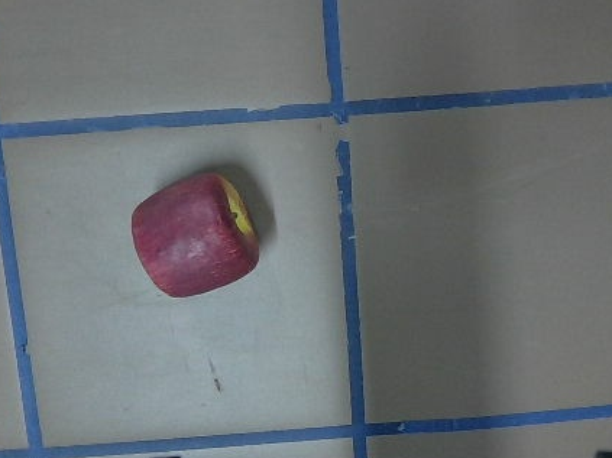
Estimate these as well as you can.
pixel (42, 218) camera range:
48 centimeters
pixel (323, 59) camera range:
46 centimeters
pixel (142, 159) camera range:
47 centimeters
